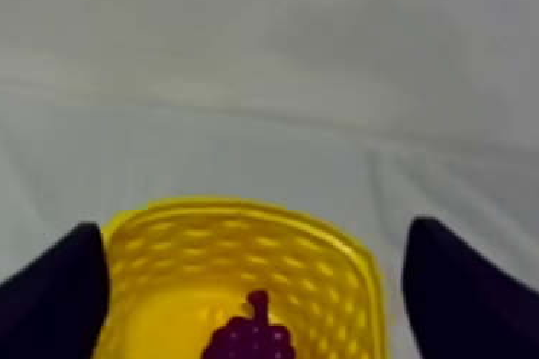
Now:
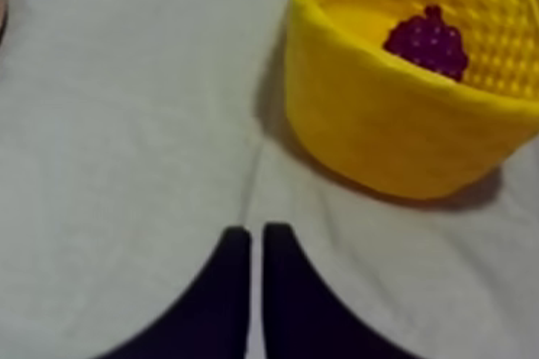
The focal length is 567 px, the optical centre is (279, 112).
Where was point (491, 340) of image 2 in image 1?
out of view
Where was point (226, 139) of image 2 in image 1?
out of view
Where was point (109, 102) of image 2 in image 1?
out of view
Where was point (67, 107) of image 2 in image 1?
out of view
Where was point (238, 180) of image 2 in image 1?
out of view
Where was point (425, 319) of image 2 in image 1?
out of view
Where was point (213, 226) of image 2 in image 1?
out of view
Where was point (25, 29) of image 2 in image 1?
out of view
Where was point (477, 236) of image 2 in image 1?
out of view
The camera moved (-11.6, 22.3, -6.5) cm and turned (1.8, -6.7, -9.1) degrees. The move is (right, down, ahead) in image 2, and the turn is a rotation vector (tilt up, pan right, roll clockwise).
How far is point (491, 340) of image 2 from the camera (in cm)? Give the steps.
Same point in image 1: out of view, so can't triangulate
Depth ≈ 29.4 cm
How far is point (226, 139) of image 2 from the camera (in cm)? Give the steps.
Same point in image 1: out of view, so can't triangulate
Depth ≈ 34.8 cm
